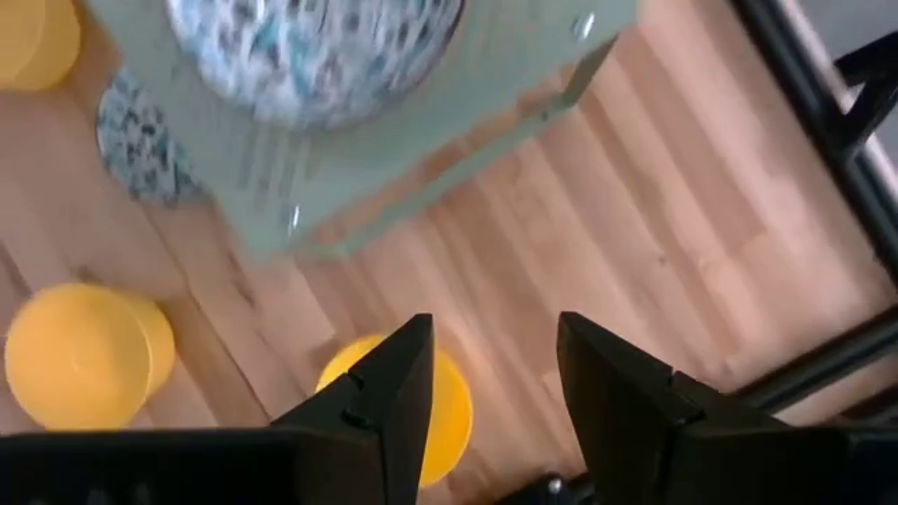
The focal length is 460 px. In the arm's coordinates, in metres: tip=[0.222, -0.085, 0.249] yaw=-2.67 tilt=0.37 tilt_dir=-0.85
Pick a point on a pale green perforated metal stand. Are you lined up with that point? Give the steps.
Pale green perforated metal stand: at (285, 177)
Going straight down, the gripper lands at: (500, 277)
Gap right in the image ~ -0.108 m
Gap up in the image ~ 0.056 m
Image right, in the arm's axes = (cos(yaw), sin(yaw)) = (cos(-2.67), sin(-2.67)) = (-0.891, -0.454)
Image up, in the arm's axes = (-sin(yaw), cos(yaw)) = (0.454, -0.891)
Move = gap right * image right + gap up * image up = -0.108 * (-0.891, -0.454) + 0.056 * (0.454, -0.891) = (0.122, -0.001) m
New position = tip + move = (0.222, -0.085) + (0.122, -0.001) = (0.344, -0.086) m
Distance to move = sqrt(0.122**2 + (-0.001)**2) = 0.122 m
Lined up (within 0.02 m)? 0.122 >= 0.02, so no
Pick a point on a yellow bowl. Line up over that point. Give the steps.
Yellow bowl: at (453, 406)
Going straight down, the gripper lands at: (500, 277)
Gap right in the image ~ -0.034 m
Gap up in the image ~ -0.096 m
Image right, in the arm's axes = (cos(yaw), sin(yaw)) = (cos(-2.67), sin(-2.67)) = (-0.891, -0.454)
Image up, in the arm's axes = (-sin(yaw), cos(yaw)) = (0.454, -0.891)
Move = gap right * image right + gap up * image up = -0.034 * (-0.891, -0.454) + (-0.096) * (0.454, -0.891) = (-0.013, 0.101) m
New position = tip + move = (0.222, -0.085) + (-0.013, 0.101) = (0.209, 0.016) m
Distance to move = sqrt((-0.013)**2 + 0.101**2) = 0.102 m
Already lined up (within 0.02 m)? 0.102 >= 0.02, so no
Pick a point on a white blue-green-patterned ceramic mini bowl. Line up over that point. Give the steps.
White blue-green-patterned ceramic mini bowl: at (275, 55)
Going straight down, the gripper lands at: (500, 277)
Gap right in the image ~ -0.084 m
Gap up in the image ~ 0.092 m
Image right, in the arm's axes = (cos(yaw), sin(yaw)) = (cos(-2.67), sin(-2.67)) = (-0.891, -0.454)
Image up, in the arm's axes = (-sin(yaw), cos(yaw)) = (0.454, -0.891)
Move = gap right * image right + gap up * image up = -0.084 * (-0.891, -0.454) + 0.092 * (0.454, -0.891) = (0.117, -0.044) m
New position = tip + move = (0.222, -0.085) + (0.117, -0.044) = (0.339, -0.129) m
Distance to move = sqrt(0.117**2 + (-0.044)**2) = 0.125 m
Already lined up (within 0.02 m)? 0.125 >= 0.02, so no
